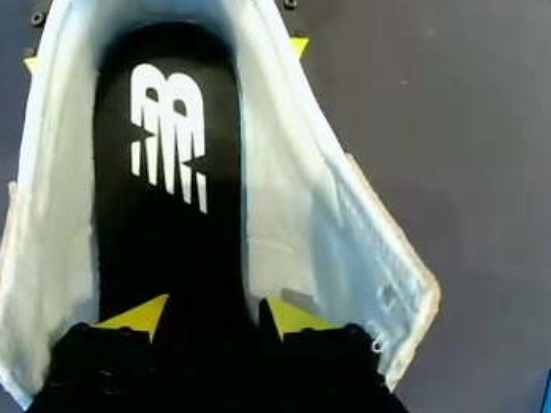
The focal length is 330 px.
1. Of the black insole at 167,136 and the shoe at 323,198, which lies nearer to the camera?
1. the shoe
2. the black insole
1. the shoe
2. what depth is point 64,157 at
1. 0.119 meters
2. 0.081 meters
2. 0.081 meters
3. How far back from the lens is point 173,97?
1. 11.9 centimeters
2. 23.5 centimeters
1. 11.9 centimeters
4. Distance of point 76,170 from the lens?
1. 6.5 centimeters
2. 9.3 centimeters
2. 9.3 centimeters
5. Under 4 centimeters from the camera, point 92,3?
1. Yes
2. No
2. No
